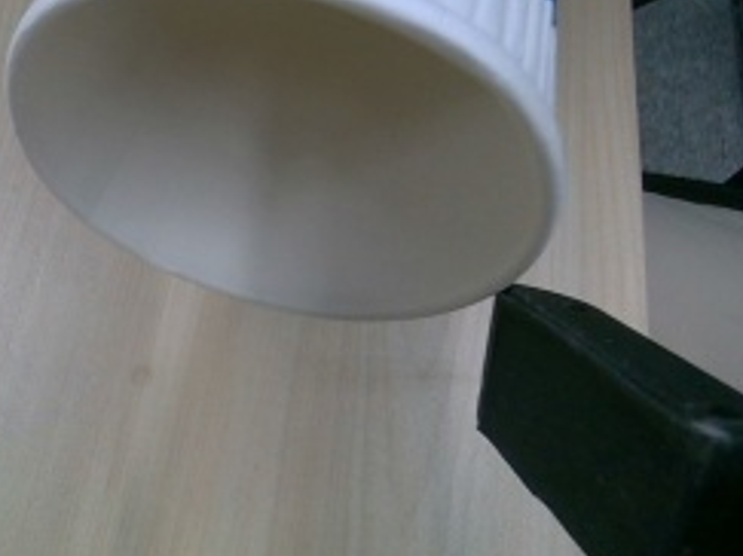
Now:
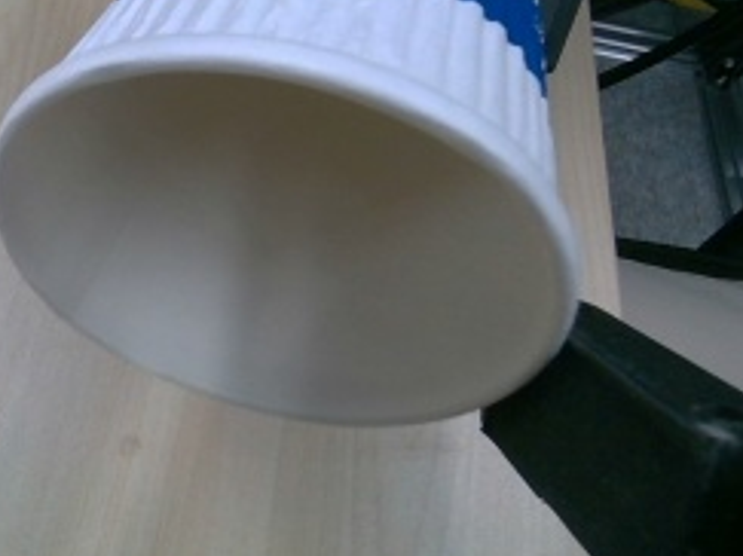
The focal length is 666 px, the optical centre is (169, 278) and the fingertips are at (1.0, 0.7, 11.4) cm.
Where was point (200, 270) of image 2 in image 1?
[214, 181]
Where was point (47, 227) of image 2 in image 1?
[64, 136]
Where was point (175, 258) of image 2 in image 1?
[186, 174]
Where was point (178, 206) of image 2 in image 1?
[189, 118]
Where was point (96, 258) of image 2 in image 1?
[112, 167]
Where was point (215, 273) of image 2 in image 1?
[228, 190]
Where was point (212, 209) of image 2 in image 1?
[225, 123]
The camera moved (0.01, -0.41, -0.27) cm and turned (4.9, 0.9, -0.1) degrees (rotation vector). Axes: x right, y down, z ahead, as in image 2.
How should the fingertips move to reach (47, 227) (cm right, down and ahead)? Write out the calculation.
In image 1: (64, 136)
Lens distortion: small
Corrected for the turn = (64, 136) rotated by (-4.9, -0.9, 0.1) degrees = (55, 194)
Shift in y = 194 - 227 = -33 px
Pixels from centre = 194 - 278 = -84 px
Depth = (focal length × move down - pixels from centre × move ahead) / shift = (666 × (-0.41) - (-84) × (-0.27)) / (-33) = (-273.06 - 22.68) / (-33) = -295.74 / (-33) = 9.0 cm
Right of the camera = (x - centre x) × depth / focal length = (47 - 169) × 9.0 / 666 = -1.6 cm
Down from the camera = (y - centre y) × depth / focal length = (227 - 278) × 9.0 / 666 = -0.7 cm
Offset = (right, down, depth) - fingertips = (-1.6, -0.7, 9.0) - (1.0, 0.7, 11.4) = (-2.6, -1.4, -2.4) cm
Is that point where the fingertips would close? no
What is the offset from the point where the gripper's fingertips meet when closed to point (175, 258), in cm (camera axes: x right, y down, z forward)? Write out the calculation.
In image 1: (186, 174)
Lens distortion: small
Corrected for the turn = (186, 174) rotated by (-4.9, -0.9, 0.1) degrees = (176, 232)
Shift in y = 232 - 258 = -26 px
Pixels from centre = 232 - 278 = -46 px
Depth = (focal length × move down - pixels from centre × move ahead) / shift = (666 × (-0.41) - (-46) × (-0.27)) / (-26) = (-273.06 - 12.42) / (-26) = -285.48 / (-26) = 11.0 cm
Right of the camera = (x - centre x) × depth / focal length = (175 - 169) × 11.0 / 666 = 0.1 cm
Down from the camera = (y - centre y) × depth / focal length = (258 - 278) × 11.0 / 666 = -0.3 cm
Offset = (right, down, depth) - fingertips = (0.1, -0.3, 11.0) - (1.0, 0.7, 11.4) = (-0.9, -1.0, -0.4) cm
Is that point where the fingertips would close? maybe
